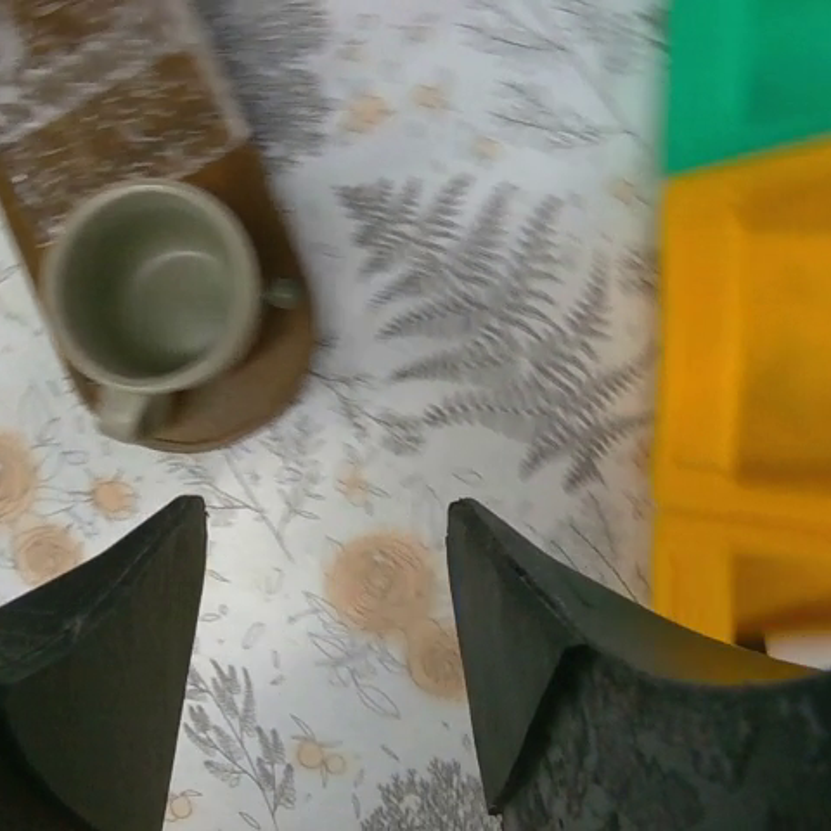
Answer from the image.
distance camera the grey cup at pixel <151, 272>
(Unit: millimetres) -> 273 mm
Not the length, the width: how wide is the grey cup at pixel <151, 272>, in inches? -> 2.7 in
